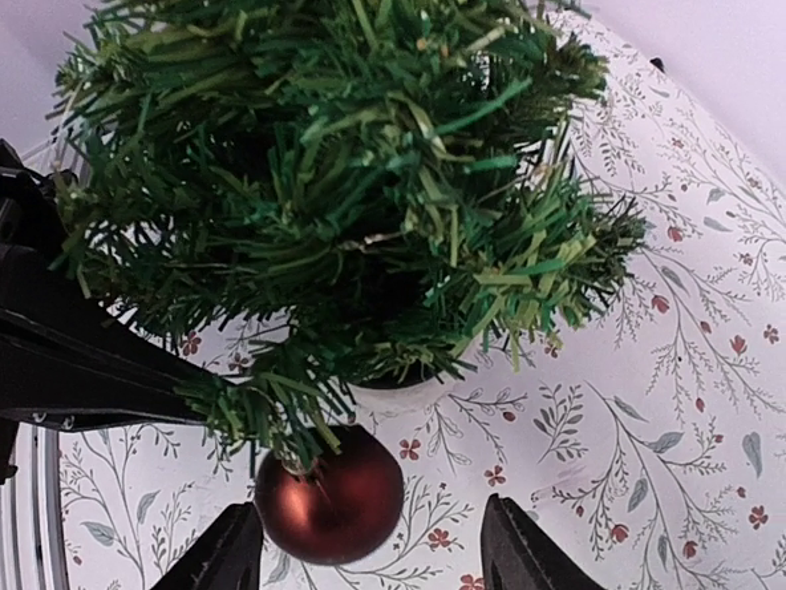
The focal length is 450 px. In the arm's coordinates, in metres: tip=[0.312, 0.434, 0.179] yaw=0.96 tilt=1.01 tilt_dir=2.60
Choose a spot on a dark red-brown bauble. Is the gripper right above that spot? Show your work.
Dark red-brown bauble: pixel (329, 514)
Going straight down, the gripper lands at: (382, 530)
Offset right in the picture ≈ -0.014 m
Offset up in the picture ≈ 0.005 m
Picture right, in the arm's axes = (cos(yaw), sin(yaw)) = (cos(0.96), sin(0.96)) = (0.574, 0.819)
Picture up, in the arm's axes = (-sin(yaw), cos(yaw)) = (-0.819, 0.574)
Move = offset right × picture right + offset up × picture up = -0.014 × (0.574, 0.819) + 0.005 × (-0.819, 0.574) = (-0.012, -0.009) m
Goal = tip + move = (0.312, 0.434) + (-0.012, -0.009) = (0.300, 0.425) m
Distance to move = √((-0.012)² + (-0.009)²) = 0.015 m
Lined up (within 0.02 m)? 0.015 < 0.02, so yes
